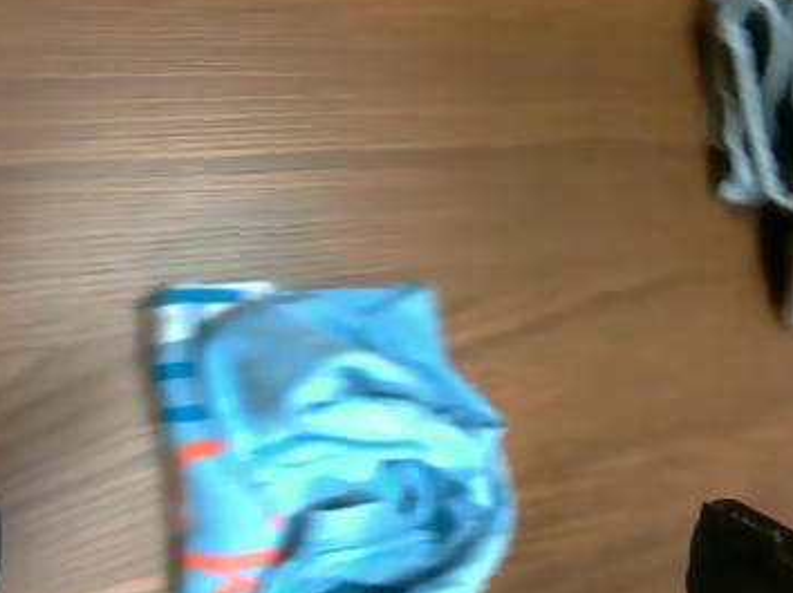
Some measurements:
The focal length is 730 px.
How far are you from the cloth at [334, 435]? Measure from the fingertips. roughly 242 mm
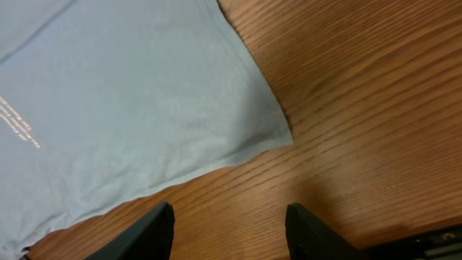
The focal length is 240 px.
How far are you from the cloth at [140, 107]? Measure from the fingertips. roughly 173 mm
